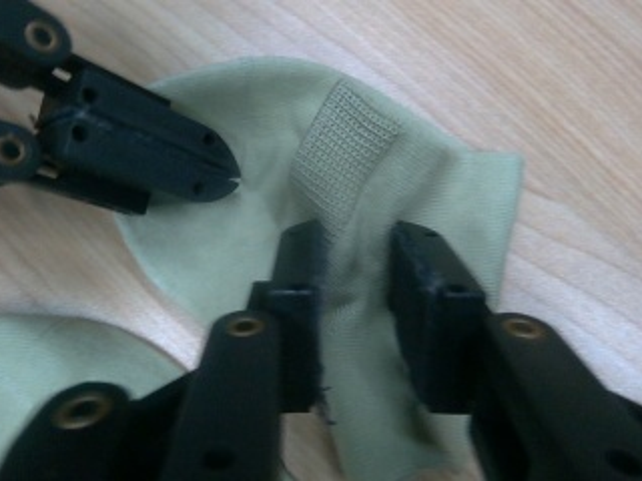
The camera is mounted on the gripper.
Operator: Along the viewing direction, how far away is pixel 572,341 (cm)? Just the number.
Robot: 11.3
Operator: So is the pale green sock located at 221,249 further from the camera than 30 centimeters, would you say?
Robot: No
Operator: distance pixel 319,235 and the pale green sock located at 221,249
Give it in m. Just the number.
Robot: 0.033
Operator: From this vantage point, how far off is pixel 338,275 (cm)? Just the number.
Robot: 9.6
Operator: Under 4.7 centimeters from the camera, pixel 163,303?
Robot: No
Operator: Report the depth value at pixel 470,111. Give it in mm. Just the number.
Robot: 128
